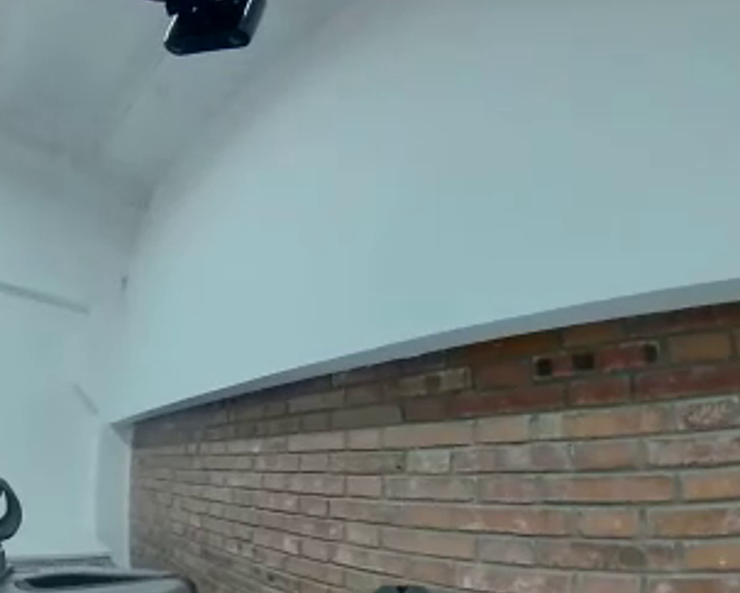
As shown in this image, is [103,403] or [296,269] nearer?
[296,269]

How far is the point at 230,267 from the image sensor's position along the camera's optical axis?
4.248ft

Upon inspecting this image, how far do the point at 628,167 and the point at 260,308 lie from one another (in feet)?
3.078

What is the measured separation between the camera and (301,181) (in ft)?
3.865

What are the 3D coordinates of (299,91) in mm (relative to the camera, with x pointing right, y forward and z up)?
(-288, 1503, 839)

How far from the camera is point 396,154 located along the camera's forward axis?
0.927 metres

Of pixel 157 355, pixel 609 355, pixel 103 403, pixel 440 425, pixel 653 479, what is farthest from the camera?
pixel 103 403

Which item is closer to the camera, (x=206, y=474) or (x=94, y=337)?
(x=206, y=474)

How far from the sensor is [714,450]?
402 mm

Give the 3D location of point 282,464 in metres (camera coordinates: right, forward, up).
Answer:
(-0.271, 0.996, -0.482)

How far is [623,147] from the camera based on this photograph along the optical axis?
1.863 ft

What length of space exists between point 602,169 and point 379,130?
23.92 inches

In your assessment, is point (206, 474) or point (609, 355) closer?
point (609, 355)

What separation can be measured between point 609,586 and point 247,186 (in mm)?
1616

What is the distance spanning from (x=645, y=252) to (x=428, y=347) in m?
0.425

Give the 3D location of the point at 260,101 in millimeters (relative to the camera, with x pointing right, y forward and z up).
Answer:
(-522, 1771, 951)

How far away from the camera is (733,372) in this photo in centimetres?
43.2

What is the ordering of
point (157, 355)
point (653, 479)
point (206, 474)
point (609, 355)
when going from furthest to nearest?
point (157, 355) → point (206, 474) → point (609, 355) → point (653, 479)

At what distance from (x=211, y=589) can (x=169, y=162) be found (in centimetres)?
259.1

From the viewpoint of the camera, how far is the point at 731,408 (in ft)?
1.350

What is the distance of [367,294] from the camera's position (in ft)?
2.651

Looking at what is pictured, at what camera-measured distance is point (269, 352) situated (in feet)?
3.169

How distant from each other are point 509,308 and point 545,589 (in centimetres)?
50.5
